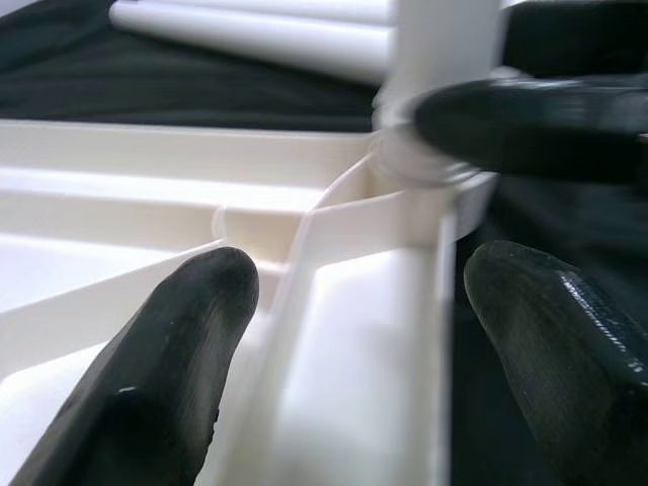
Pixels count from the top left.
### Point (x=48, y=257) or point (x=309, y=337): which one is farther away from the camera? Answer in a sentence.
That would be point (x=48, y=257).

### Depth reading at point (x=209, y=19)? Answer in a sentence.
It's about 34.3 cm away.

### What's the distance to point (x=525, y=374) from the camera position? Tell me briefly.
Somewhere near 7.6 cm.

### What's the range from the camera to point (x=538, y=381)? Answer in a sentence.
It's about 7.2 cm away.

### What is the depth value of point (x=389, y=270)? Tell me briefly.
17.1 cm, roughly.

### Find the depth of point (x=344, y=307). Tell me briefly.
Close to 16.2 cm.

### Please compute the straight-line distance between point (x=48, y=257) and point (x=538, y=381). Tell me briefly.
approx 21.6 cm

